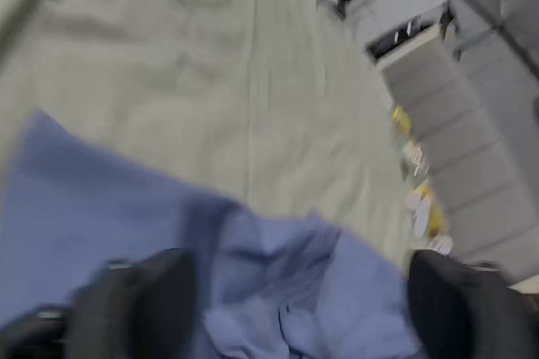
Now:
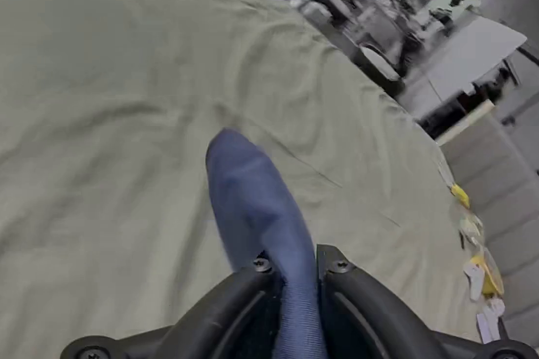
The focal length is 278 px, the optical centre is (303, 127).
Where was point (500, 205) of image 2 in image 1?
[444, 131]
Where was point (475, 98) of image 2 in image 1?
[416, 34]
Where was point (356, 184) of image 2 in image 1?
[278, 70]
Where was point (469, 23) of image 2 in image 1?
out of view
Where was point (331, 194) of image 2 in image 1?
[238, 71]
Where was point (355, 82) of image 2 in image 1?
out of view
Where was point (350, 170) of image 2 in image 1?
[271, 52]
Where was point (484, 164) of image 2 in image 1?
[428, 88]
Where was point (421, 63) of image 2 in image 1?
out of view
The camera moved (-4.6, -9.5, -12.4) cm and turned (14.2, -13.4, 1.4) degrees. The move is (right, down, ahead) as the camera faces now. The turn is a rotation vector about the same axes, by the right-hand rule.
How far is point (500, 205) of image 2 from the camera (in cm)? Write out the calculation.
Match in image 1: (444, 131)
Lens distortion: too large to triangulate
Estimated depth: about 93.5 cm
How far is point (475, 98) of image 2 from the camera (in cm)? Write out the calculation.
Match in image 1: (416, 34)
Lens distortion: too large to triangulate
Estimated depth: about 383.1 cm
